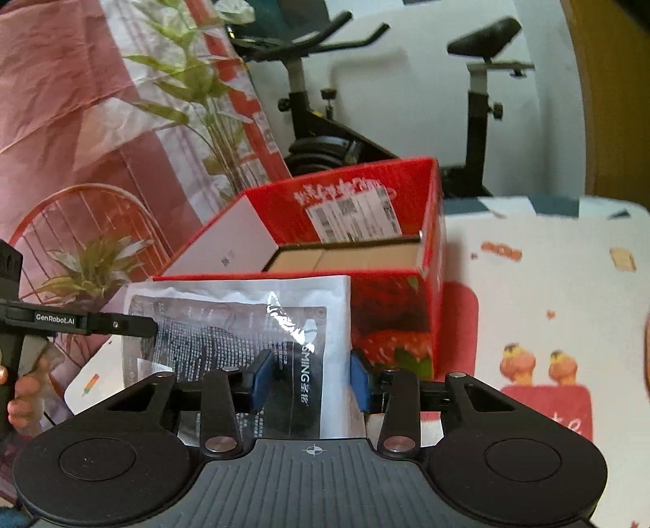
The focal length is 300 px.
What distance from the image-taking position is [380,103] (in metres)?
1.022

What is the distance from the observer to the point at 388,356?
24.9 centimetres

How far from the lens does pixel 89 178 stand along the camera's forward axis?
18.35 inches

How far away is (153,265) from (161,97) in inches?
16.47

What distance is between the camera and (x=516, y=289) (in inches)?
11.34

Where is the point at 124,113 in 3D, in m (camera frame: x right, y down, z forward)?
(-0.418, -0.381, 0.502)

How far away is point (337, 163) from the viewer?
97.6cm

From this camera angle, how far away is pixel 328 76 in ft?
3.404

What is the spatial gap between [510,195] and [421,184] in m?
0.967

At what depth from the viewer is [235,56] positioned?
0.724 metres

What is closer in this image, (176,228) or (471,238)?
(471,238)

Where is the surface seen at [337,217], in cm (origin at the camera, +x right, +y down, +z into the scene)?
(3.7, -9.7, 43.7)

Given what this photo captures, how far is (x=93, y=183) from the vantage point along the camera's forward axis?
475mm

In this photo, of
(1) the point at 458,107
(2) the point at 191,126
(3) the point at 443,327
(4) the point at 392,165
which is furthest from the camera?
(1) the point at 458,107

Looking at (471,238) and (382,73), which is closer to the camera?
(471,238)

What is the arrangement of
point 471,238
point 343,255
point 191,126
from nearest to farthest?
point 471,238
point 343,255
point 191,126

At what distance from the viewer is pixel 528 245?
330mm

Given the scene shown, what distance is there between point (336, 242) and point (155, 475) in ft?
1.437

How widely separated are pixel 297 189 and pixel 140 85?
509 millimetres

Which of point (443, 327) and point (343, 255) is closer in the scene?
point (443, 327)

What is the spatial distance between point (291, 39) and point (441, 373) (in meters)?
1.480

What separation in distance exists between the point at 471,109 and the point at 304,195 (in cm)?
63.1

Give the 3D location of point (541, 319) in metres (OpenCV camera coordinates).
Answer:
(0.236, 0.036, 0.246)
